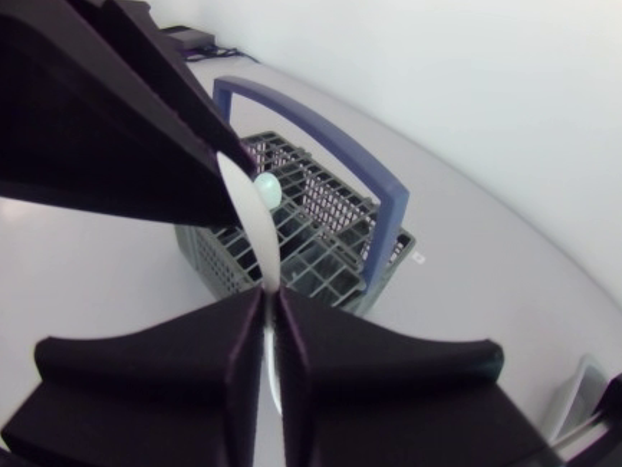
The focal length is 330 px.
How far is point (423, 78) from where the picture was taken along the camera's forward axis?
57.5 cm

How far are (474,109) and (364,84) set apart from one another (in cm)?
26.2

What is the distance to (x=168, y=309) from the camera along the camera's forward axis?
0.330 m

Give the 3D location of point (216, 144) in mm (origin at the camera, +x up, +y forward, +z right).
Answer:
(31, 108, -33)

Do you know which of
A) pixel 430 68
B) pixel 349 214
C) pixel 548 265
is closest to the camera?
pixel 349 214

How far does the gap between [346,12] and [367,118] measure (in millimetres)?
250

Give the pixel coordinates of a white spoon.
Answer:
(259, 232)

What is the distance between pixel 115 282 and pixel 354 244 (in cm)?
27.7

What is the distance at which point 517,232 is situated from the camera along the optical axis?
0.514 metres

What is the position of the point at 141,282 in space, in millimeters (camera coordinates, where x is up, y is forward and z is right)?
(-61, 345, -197)

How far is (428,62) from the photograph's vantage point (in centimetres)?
54.8

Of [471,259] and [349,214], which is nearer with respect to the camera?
[349,214]

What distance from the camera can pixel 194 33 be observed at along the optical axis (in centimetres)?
87.3

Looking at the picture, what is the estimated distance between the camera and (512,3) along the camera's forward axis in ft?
1.205

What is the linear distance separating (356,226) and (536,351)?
33.0cm

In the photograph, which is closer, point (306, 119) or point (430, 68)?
point (306, 119)

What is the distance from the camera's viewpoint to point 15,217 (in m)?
0.357

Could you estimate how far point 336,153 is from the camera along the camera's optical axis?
20.3cm
